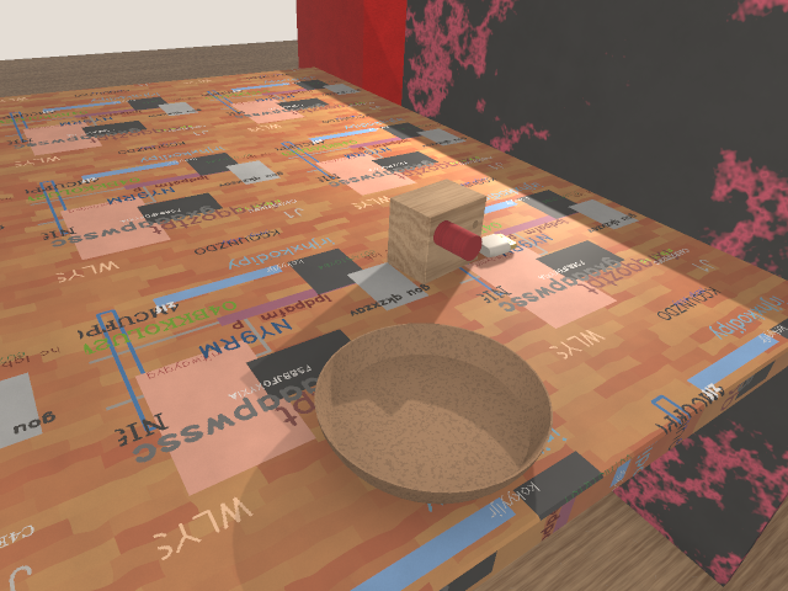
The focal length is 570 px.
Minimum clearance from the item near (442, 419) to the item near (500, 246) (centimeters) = 15.2
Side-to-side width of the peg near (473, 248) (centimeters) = 2.3
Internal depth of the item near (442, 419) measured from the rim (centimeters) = 2.2
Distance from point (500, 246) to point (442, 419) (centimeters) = 23.4
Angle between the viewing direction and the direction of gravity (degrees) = 56
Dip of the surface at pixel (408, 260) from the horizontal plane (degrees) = 90
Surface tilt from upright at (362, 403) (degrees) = 90
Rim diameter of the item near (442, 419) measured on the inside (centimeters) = 14.6
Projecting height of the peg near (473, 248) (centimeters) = 3.5
